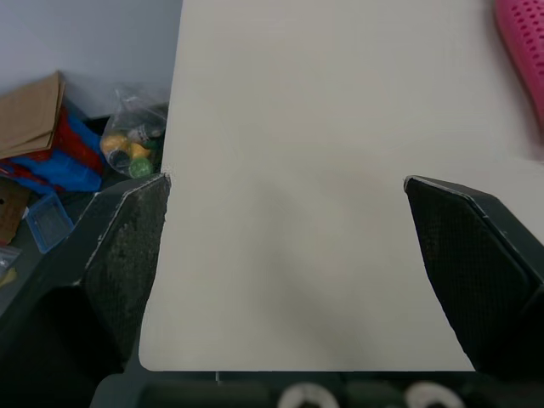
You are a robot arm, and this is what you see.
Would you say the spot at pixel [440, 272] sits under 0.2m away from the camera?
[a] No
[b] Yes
b

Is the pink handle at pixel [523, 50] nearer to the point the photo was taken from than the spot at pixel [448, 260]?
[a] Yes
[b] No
b

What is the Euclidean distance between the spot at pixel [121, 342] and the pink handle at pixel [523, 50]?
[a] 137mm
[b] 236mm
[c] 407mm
b

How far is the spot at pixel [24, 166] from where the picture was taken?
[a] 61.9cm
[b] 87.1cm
b

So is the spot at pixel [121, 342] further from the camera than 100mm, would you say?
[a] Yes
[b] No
b

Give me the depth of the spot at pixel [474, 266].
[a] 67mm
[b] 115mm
a

